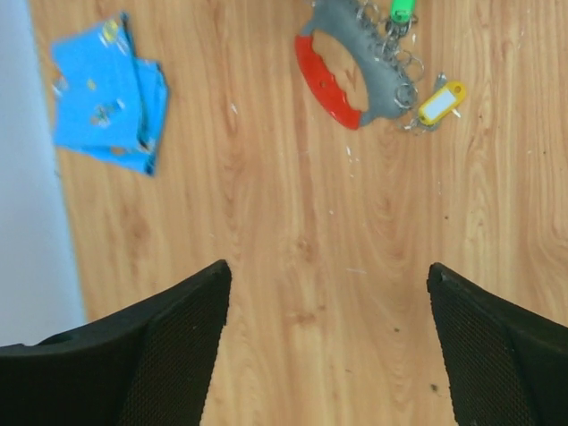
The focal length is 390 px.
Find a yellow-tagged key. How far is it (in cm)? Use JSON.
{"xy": [446, 98], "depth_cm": 36.0}
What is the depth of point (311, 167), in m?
0.433
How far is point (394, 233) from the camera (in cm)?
40.7
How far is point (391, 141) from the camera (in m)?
0.392
